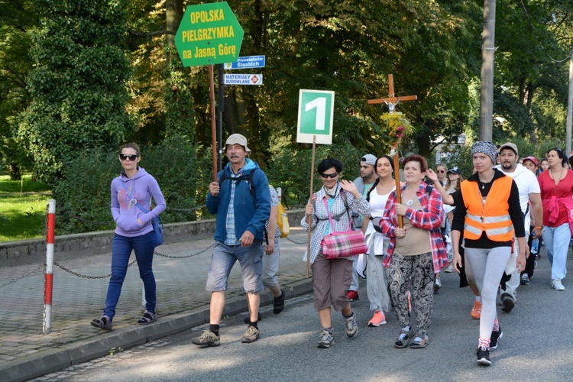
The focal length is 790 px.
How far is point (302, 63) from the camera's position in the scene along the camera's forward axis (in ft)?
84.2

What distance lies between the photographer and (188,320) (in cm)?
806

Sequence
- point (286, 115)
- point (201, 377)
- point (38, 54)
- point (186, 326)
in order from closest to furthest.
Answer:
point (201, 377), point (186, 326), point (38, 54), point (286, 115)

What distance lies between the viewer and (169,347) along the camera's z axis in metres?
7.22

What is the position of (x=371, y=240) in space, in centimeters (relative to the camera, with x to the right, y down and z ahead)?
(93, 54, 860)

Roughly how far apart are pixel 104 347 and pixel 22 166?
2881 centimetres

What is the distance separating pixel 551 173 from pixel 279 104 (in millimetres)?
16145

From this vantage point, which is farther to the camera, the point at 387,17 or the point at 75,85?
the point at 387,17

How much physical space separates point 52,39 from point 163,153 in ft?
12.2

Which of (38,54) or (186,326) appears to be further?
(38,54)

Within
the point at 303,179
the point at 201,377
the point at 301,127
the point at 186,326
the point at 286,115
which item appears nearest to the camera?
the point at 201,377

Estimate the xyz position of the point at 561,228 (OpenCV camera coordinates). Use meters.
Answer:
(3.82, 0.52, 11.00)

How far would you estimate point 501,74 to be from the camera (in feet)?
99.9

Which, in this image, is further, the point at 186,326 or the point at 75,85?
the point at 75,85

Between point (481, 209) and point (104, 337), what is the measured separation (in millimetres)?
3457

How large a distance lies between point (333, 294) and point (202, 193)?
35.4 ft

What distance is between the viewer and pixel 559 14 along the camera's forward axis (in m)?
40.1

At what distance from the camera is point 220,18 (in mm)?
9398

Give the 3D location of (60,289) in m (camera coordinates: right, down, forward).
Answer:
(-2.78, 1.22, 9.73)

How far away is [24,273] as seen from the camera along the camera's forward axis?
10977 millimetres

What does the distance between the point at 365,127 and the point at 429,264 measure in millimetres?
19057

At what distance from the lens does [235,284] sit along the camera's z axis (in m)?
10.4

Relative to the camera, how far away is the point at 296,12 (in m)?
23.4
